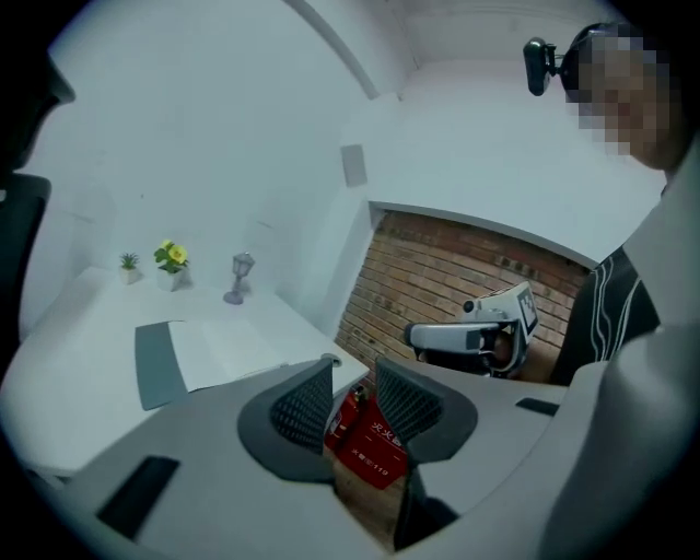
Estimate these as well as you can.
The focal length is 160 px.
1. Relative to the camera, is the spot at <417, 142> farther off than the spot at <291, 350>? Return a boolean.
true
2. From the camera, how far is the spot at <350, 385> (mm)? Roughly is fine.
389
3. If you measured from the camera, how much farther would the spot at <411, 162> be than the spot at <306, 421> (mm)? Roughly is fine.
679
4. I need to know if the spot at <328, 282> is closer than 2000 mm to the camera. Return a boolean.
true
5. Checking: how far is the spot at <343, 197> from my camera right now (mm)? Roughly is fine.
906
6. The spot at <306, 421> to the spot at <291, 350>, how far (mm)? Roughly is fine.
398
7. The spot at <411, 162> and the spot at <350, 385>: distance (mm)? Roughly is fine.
1036
